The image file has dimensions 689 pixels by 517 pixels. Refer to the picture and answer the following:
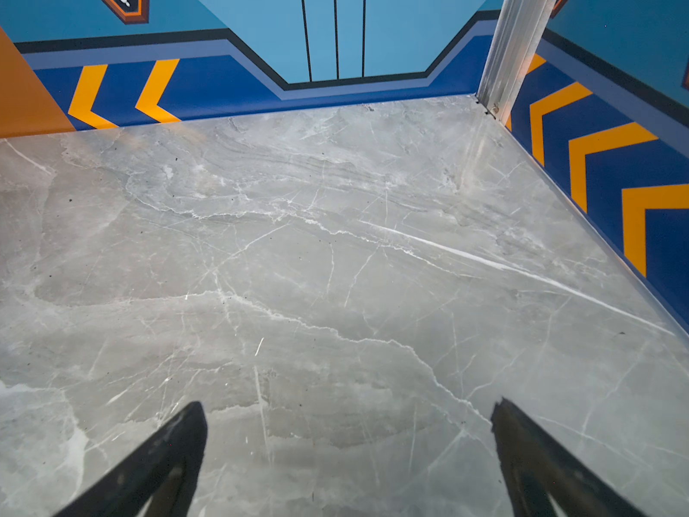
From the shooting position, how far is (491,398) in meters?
0.174

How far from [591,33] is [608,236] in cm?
19.7

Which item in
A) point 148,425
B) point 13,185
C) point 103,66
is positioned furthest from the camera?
point 103,66

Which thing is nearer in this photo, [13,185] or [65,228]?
[65,228]

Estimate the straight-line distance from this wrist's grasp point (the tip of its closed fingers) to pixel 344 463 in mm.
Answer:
84

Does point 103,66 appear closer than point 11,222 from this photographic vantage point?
No

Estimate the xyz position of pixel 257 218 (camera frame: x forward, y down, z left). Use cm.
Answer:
(26.7, -3.5, 7.9)

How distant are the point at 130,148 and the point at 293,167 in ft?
0.645

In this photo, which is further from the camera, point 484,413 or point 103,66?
point 103,66

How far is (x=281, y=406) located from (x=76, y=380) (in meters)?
0.133

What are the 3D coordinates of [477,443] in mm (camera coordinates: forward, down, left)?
(162, 95, -74)

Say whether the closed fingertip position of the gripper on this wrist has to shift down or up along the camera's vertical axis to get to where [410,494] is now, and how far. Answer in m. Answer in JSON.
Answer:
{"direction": "down", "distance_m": 0.065}

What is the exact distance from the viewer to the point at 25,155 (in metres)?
0.333

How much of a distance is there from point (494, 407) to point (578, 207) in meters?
0.283

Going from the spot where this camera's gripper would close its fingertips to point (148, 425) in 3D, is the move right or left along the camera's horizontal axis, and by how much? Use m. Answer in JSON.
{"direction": "left", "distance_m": 0.114}

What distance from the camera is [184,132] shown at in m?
0.356

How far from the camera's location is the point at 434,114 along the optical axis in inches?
14.42

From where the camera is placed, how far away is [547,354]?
18.8 cm

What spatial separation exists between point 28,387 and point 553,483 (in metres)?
0.275

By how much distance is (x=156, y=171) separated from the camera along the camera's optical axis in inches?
12.23

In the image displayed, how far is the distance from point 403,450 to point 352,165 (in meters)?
0.244

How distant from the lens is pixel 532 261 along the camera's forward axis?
231mm

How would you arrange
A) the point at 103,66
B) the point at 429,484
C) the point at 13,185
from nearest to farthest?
the point at 429,484, the point at 13,185, the point at 103,66

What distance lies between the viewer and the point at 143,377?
188mm

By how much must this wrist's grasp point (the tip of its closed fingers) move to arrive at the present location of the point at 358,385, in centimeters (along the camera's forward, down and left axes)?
(8.5, 2.5, -0.8)

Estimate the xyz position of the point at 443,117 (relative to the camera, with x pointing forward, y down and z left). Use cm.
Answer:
(36.2, -16.9, -12.6)

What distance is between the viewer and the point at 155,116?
40.0 cm
